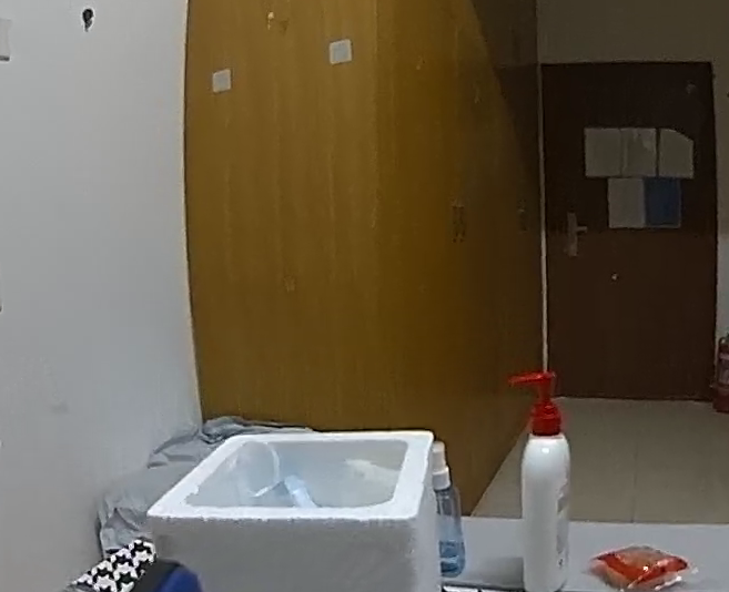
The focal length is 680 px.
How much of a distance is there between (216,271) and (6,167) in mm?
714

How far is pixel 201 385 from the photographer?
1946 millimetres

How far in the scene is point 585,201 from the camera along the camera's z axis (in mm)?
3893

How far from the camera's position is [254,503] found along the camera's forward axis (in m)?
0.536

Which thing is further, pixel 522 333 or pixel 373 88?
pixel 522 333

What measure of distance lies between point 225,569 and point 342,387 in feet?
4.499

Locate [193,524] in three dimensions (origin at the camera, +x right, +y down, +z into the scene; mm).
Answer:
(-109, 137, 396)

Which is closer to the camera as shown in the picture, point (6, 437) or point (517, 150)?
point (6, 437)

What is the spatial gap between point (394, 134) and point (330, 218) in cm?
28.4

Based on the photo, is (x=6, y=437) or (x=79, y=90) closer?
(x=6, y=437)

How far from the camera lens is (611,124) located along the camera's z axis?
3782 millimetres

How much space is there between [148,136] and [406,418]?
1.050 metres

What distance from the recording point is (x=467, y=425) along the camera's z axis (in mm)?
2457

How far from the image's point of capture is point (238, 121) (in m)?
1.805

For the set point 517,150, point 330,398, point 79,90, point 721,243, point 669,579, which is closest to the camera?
point 669,579

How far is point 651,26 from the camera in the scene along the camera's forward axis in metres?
3.614

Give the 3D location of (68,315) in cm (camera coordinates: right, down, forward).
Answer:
(-69.3, 2.9, 148.0)

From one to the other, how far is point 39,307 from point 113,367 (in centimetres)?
28.9

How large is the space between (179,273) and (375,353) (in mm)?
611

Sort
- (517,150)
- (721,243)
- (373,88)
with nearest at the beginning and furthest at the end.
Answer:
(373,88) < (517,150) < (721,243)

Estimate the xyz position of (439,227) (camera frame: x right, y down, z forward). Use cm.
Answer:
(23.5, -21.7, 214.4)

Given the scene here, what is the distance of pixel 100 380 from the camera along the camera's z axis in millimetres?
1571

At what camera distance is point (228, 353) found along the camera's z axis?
1.896 m
